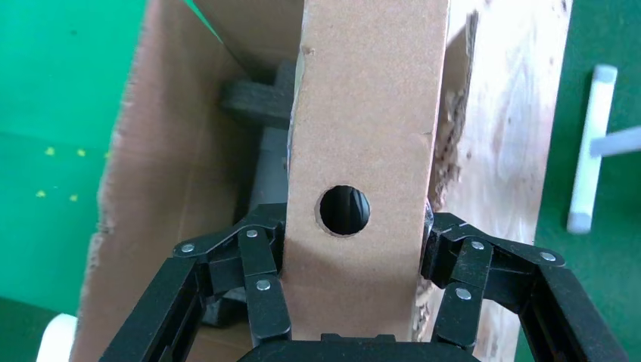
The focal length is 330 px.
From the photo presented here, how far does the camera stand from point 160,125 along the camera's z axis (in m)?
0.355

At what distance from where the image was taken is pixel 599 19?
108.2 centimetres

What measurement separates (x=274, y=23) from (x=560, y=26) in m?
1.043

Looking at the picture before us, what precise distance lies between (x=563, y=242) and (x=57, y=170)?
4.576 feet

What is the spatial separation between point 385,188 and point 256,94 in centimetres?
35.8

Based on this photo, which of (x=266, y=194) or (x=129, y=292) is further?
(x=266, y=194)

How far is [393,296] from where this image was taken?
0.121m

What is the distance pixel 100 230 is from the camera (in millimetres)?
305

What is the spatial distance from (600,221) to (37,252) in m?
1.512

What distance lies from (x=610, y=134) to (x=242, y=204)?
1165 mm

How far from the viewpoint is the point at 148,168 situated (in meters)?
0.349

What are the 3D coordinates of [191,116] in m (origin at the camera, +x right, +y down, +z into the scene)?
(-0.159, -0.080, 0.409)

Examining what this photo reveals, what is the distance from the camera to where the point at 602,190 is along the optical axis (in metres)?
1.089

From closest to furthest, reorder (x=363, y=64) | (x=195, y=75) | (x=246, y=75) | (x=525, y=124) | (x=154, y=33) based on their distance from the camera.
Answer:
(x=363, y=64)
(x=154, y=33)
(x=195, y=75)
(x=246, y=75)
(x=525, y=124)

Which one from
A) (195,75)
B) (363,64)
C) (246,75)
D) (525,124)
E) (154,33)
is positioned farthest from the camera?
(525,124)

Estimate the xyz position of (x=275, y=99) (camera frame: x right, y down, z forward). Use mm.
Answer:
(-59, -107, 436)

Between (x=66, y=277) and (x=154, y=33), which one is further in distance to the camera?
(x=66, y=277)

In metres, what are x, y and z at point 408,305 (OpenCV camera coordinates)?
(0.032, 0.046, 0.121)

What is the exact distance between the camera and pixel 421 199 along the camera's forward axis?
0.116 meters

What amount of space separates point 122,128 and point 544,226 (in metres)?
1.257

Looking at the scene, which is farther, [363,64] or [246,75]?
[246,75]

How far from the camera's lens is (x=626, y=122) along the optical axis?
3.554 ft

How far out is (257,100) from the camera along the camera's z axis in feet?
1.434
